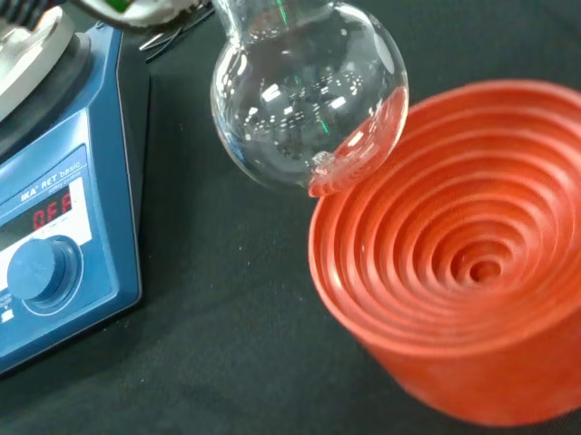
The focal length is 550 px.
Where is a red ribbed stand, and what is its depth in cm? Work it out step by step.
Location: (463, 299)
Edges: (444, 92), (444, 412)
Apparent size = 412 − 92 = 320 px
Real size ≈ 10.5 cm
Depth = focal length × real size / apparent size = 550 × 10.5 / 320 = 18.0 cm
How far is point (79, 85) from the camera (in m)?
0.356
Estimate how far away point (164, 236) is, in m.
0.313
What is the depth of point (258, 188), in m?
0.297
